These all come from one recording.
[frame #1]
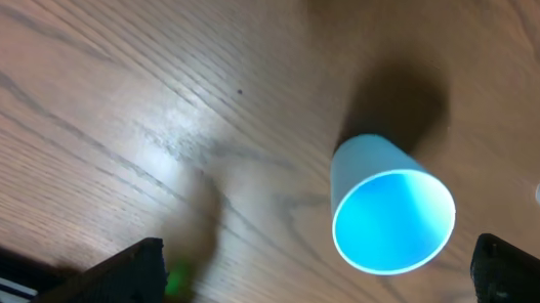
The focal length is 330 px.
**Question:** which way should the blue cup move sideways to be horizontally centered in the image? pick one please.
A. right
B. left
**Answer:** B

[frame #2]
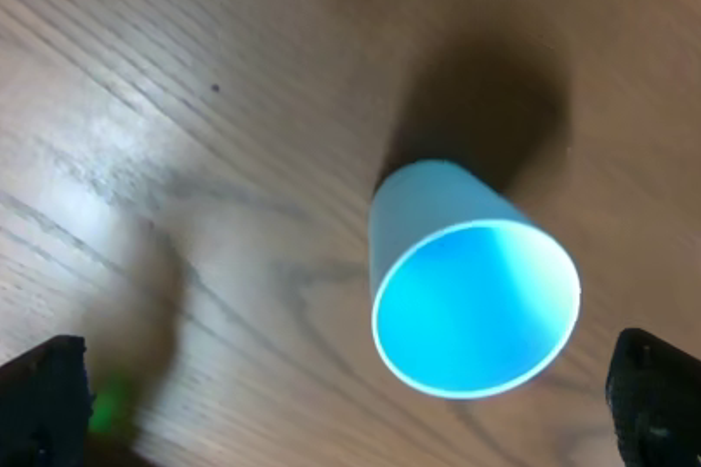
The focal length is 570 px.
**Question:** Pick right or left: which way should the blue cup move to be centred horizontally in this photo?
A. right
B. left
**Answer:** B

